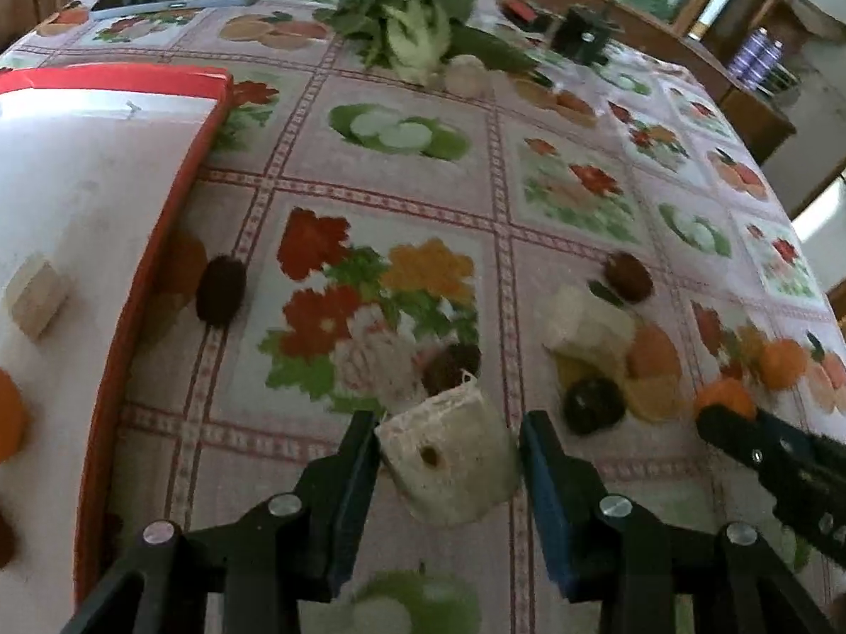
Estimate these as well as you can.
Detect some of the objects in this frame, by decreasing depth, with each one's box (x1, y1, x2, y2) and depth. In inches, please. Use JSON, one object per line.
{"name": "purple bottle", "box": [728, 28, 770, 80], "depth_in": 36.8}
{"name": "purple bottle", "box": [742, 40, 784, 90], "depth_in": 36.6}
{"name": "small black device", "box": [551, 5, 621, 66], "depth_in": 15.6}
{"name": "small orange fruit", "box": [757, 339, 810, 390], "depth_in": 8.8}

